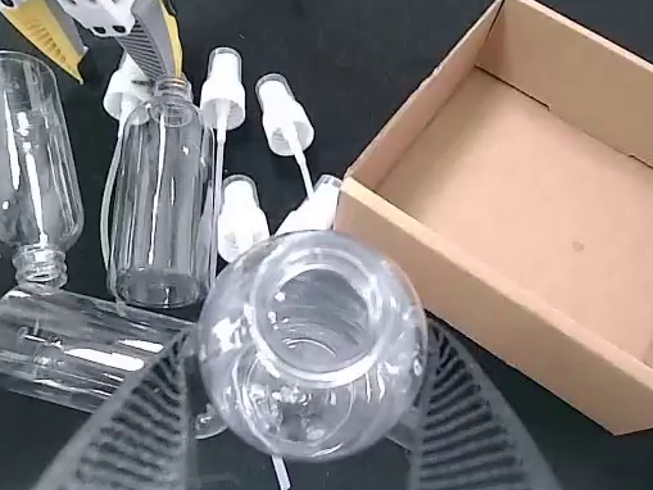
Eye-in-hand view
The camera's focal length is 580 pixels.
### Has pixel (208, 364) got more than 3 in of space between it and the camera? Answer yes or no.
yes

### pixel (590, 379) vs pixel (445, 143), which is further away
pixel (445, 143)

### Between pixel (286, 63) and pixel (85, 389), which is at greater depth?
pixel (286, 63)

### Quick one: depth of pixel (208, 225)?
~10 in

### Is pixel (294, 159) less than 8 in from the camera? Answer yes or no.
no

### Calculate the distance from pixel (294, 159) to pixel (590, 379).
~6 in

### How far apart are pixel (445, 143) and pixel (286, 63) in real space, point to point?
~4 in

